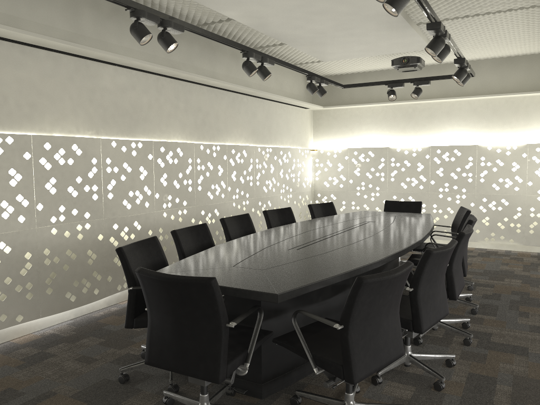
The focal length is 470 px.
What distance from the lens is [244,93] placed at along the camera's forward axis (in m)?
5.52

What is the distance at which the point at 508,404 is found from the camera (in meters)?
2.31

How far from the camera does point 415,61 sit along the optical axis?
5230 mm

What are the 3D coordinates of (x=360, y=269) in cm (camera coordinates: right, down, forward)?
(47, 35, 244)

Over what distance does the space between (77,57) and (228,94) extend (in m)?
2.07

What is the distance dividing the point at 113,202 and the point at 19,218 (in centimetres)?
77

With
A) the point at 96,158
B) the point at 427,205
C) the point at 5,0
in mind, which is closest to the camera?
the point at 5,0

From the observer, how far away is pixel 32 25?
3.28 meters

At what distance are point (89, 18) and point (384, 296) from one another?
125 inches

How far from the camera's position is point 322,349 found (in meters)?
2.05

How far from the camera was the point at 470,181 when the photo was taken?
6426 mm

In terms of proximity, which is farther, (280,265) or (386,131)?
(386,131)

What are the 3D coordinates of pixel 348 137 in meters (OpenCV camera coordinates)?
(1.21, -1.00, 7.23)

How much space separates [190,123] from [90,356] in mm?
2613

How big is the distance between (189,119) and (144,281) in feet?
10.0

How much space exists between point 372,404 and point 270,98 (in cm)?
453

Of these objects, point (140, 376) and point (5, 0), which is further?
point (5, 0)

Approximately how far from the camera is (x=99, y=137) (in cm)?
382

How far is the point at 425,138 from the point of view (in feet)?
21.9

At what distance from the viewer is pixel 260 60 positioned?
12.6ft

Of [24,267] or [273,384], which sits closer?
[273,384]

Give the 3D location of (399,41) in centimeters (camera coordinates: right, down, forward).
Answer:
(103, -128, 372)

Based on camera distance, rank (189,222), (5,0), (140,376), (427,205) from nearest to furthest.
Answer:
1. (140,376)
2. (5,0)
3. (189,222)
4. (427,205)
